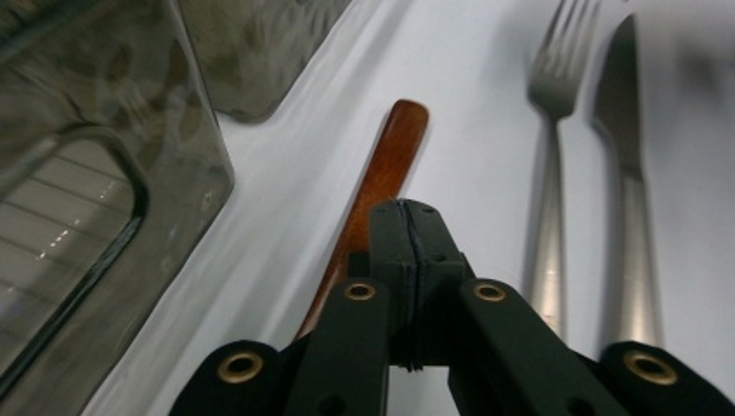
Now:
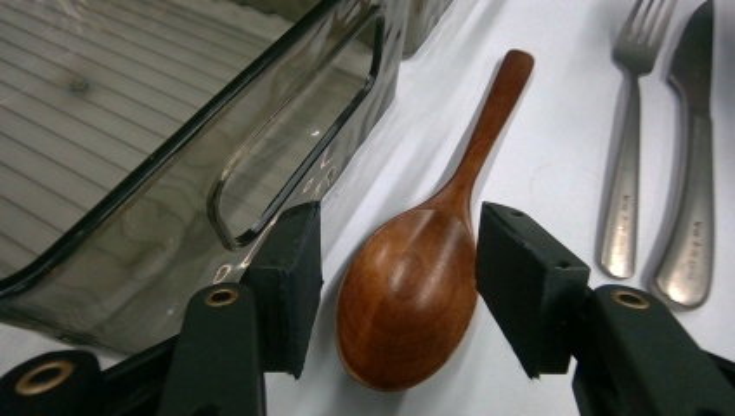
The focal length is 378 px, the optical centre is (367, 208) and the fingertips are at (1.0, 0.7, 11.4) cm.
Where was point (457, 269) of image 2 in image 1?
out of view
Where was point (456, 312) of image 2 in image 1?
out of view
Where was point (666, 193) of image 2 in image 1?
[599, 296]
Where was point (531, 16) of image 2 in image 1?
[428, 47]
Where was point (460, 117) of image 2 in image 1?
[328, 209]
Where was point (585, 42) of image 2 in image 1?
[493, 78]
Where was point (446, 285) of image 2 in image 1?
out of view
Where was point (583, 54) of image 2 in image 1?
[491, 96]
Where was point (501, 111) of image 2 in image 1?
[381, 199]
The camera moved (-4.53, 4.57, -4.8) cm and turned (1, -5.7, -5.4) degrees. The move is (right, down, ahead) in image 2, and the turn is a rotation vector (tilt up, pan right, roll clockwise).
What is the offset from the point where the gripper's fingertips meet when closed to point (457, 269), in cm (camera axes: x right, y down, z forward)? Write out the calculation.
Same point in image 1: out of view, so can't triangulate
Estimated depth ≈ 11.3 cm
Right of the camera = (x - centre x) · depth / focal length = (457 - 367) · 11.3 / 378 = 2.7 cm
Down from the camera = (y - centre y) · depth / focal length = (269 - 208) · 11.3 / 378 = 1.8 cm
Offset = (right, down, depth) - fingertips = (2.7, 1.8, 11.3) - (1.0, 0.7, 11.4) = (1.7, 1.1, -0.1) cm
Between the fingers? maybe
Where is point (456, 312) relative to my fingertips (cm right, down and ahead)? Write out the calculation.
Same point in image 1: out of view, so can't triangulate
Estimated depth ≈ 10.5 cm
Right of the camera = (x - centre x) · depth / focal length = (456 - 367) · 10.5 / 378 = 2.5 cm
Down from the camera = (y - centre y) · depth / focal length = (312 - 208) · 10.5 / 378 = 2.9 cm
Offset = (right, down, depth) - fingertips = (2.5, 2.9, 10.5) - (1.0, 0.7, 11.4) = (1.5, 2.2, -0.9) cm
Between the fingers? no
